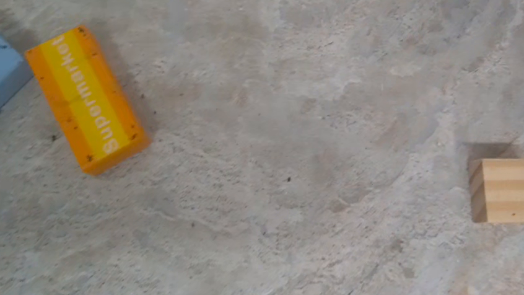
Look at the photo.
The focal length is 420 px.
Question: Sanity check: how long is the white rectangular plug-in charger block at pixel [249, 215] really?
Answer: This photo doesn't show any white rectangular plug-in charger block.

